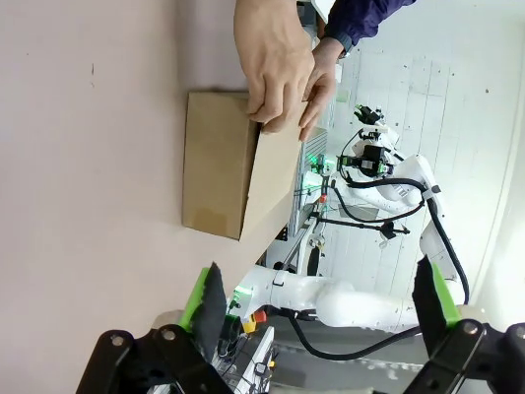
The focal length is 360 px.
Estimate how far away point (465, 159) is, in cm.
313.4
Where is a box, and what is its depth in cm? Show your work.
Position in the image: (238, 171)
Edges: (235, 238), (246, 97)
Apparent size = sqrt((246 - 235)**2 + (238 - 97)**2) = 141 px
Physical size ~ 17.6 cm
Distance = focal length * physical size / apparent size = 360 * 17.6 / 141 = 44.9 cm
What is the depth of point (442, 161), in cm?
318.9
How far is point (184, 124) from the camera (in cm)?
43.4
